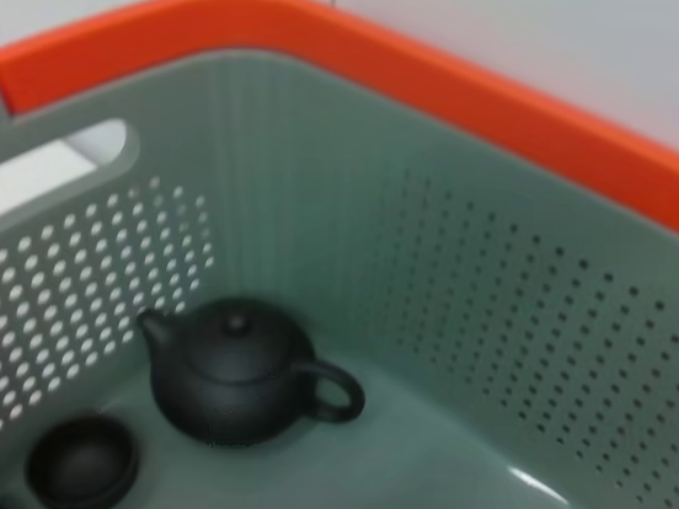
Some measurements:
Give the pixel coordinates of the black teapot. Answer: <240, 370>
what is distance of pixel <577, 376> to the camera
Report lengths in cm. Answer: around 31.7 centimetres
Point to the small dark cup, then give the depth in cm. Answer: <83, 464>, 35.5 centimetres
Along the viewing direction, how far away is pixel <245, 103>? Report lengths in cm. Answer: around 33.5 centimetres
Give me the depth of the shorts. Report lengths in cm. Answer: shorts not found
